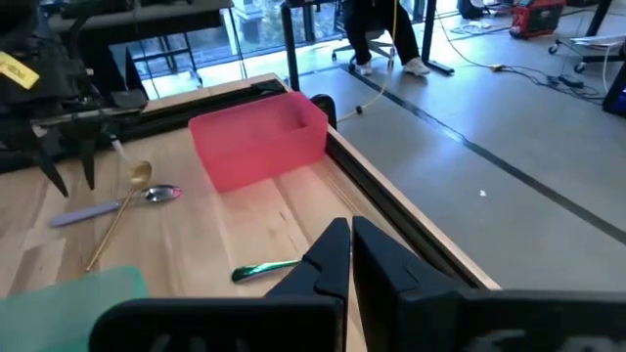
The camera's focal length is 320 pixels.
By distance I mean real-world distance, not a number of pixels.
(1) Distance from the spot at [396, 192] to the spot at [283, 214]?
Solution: 146 mm
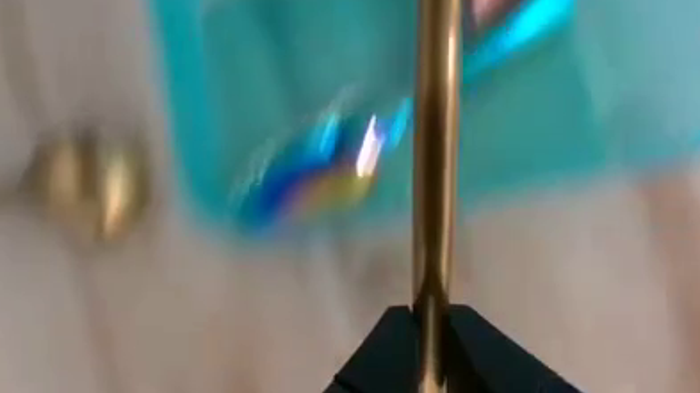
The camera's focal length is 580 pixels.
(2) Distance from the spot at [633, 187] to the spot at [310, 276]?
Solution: 146 mm
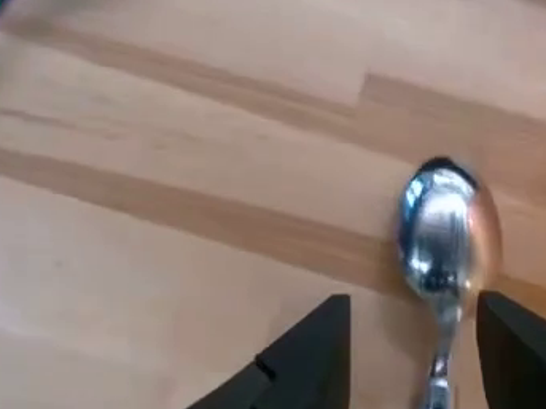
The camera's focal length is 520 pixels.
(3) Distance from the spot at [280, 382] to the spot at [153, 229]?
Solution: 111 mm
